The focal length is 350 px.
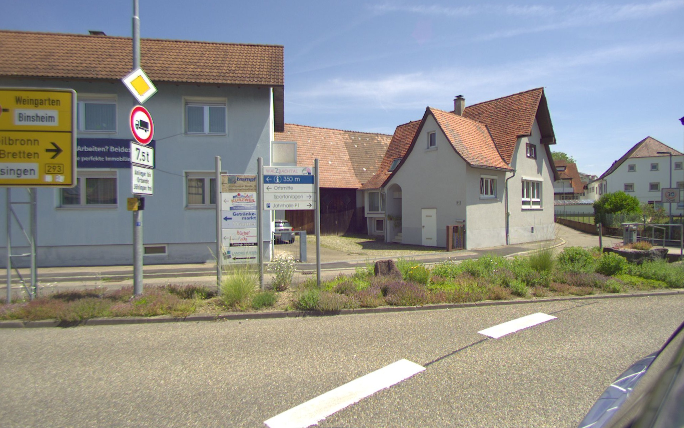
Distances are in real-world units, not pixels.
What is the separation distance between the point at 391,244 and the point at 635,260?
13.6 metres

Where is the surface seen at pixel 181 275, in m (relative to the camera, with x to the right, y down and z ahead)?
(-4.93, 1.99, 11.18)

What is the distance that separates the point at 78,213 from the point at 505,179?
19823 millimetres

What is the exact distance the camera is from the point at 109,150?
12.5m

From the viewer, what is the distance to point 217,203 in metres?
6.02

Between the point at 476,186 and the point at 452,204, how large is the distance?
4.74ft

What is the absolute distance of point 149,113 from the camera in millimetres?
5917

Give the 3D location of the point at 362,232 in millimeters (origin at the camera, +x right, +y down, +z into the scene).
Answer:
(2018, 1761, 29089)

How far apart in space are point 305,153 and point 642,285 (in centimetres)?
2424

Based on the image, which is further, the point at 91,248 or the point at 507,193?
the point at 507,193

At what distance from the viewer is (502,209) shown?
18.7m

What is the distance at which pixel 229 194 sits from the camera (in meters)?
6.13

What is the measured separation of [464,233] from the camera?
58.1ft

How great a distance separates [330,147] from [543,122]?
15826mm

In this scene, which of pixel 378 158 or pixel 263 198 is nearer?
pixel 263 198

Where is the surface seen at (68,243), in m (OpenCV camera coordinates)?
(-9.37, 1.13, 12.32)

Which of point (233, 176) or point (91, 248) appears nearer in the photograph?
point (233, 176)

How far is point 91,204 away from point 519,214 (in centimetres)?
2106

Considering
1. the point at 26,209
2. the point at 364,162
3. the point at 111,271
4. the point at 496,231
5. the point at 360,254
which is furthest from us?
the point at 364,162

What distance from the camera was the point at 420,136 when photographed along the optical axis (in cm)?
2001

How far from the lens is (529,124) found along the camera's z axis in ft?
67.2

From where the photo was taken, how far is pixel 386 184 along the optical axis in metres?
22.3

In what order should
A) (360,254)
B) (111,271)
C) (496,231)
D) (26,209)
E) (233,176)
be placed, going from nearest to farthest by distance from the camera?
(233,176) → (111,271) → (26,209) → (360,254) → (496,231)
